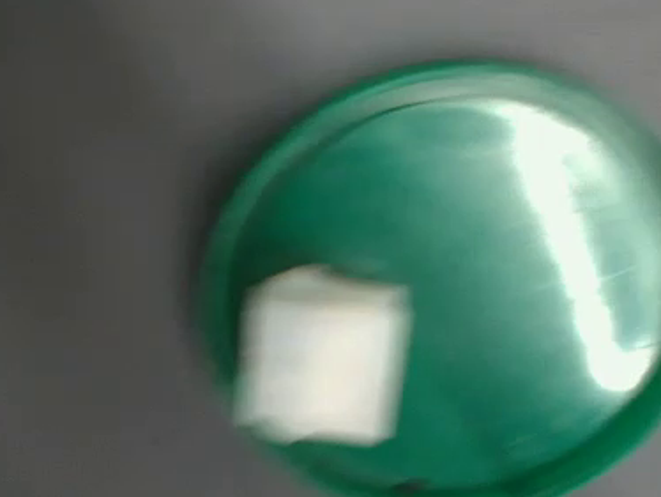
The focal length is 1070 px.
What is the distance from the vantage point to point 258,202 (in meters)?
0.179

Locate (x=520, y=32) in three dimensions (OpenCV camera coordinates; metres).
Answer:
(0.031, -0.035, 0.176)

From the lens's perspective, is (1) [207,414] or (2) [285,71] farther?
(1) [207,414]

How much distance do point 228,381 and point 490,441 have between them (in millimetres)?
51

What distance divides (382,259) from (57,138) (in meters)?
0.058

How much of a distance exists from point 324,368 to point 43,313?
5.1 cm

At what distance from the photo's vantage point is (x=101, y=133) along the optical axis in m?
0.177

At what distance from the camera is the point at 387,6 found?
0.566 ft

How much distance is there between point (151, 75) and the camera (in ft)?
0.571

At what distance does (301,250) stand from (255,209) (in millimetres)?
11

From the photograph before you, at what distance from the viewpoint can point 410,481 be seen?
0.666 feet

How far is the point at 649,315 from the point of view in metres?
0.193

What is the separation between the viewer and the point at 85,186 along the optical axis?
0.180 meters

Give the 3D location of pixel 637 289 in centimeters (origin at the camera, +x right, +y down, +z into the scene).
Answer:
(5.4, 0.7, 19.1)

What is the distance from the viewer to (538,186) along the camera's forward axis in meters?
0.182

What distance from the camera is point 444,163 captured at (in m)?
0.180

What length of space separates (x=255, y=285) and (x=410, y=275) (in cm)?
2.7

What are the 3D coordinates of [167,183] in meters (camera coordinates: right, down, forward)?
(-0.028, -0.011, 0.181)

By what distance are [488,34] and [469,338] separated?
0.176ft

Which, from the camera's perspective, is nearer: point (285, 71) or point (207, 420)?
point (285, 71)
